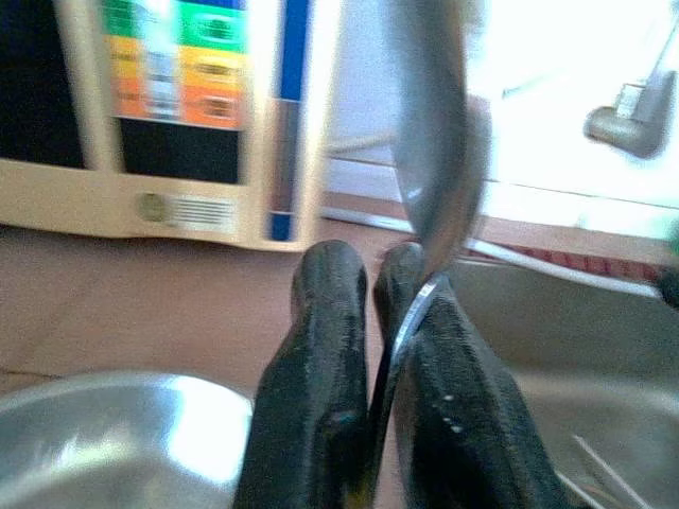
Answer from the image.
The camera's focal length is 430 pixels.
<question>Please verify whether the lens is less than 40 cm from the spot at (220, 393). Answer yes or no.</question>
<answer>Yes.</answer>
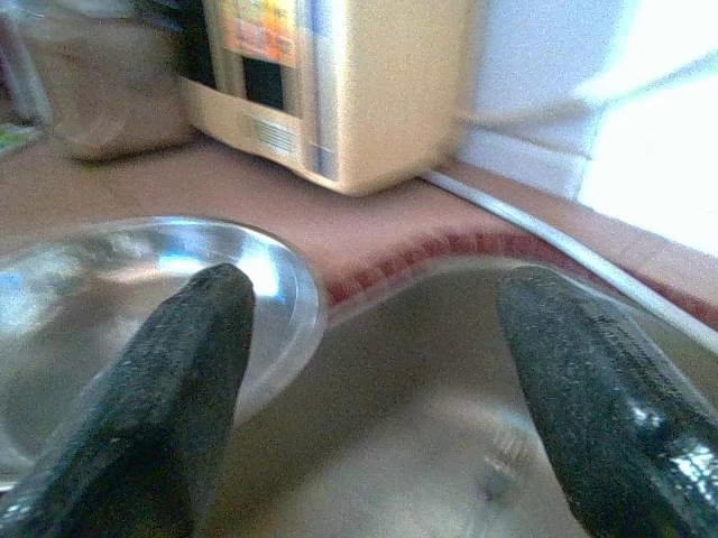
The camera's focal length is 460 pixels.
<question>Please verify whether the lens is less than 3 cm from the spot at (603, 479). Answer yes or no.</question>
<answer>No.</answer>
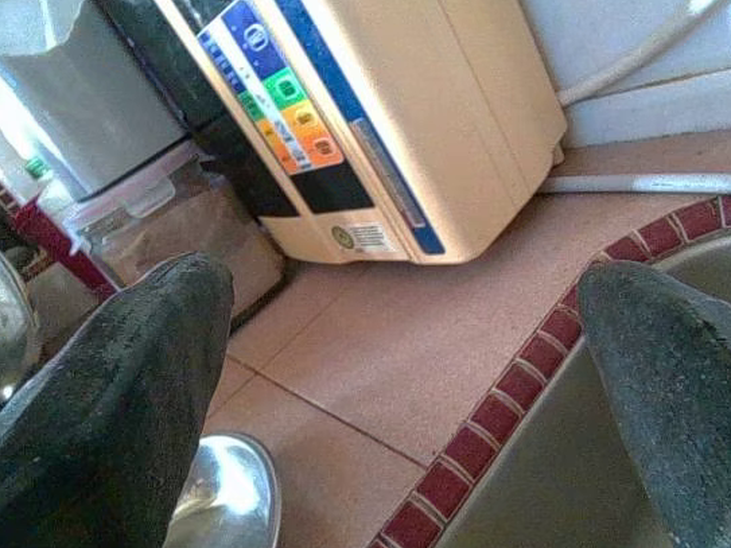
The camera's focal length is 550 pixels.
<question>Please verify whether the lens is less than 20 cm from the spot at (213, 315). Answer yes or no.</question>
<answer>Yes.</answer>
